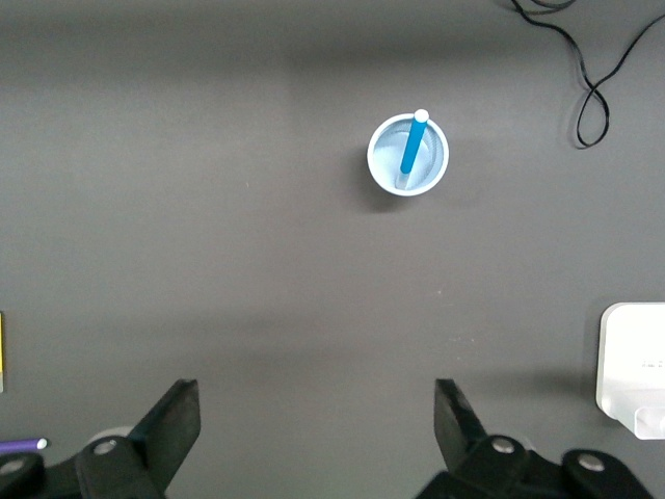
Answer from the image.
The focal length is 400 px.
Does the camera see the spot at [77, 474] from a shorter distance than the spot at [194, 231]?

Yes.

Report the depth value at the spot at [264, 23].

Roughly 530 millimeters.

What is the depth value of the spot at [319, 202]?

Roughly 560 millimeters.

